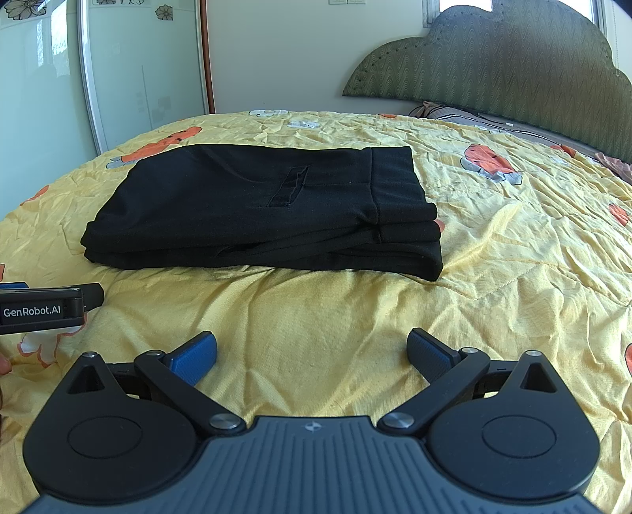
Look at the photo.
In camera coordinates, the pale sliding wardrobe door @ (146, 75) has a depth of 89.2cm.
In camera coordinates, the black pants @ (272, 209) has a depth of 19.5cm.
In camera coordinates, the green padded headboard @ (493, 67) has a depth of 94.2cm.
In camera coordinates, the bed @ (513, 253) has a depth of 19.9cm.
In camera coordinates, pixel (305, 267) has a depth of 18.8cm.
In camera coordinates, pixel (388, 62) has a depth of 108.7cm.
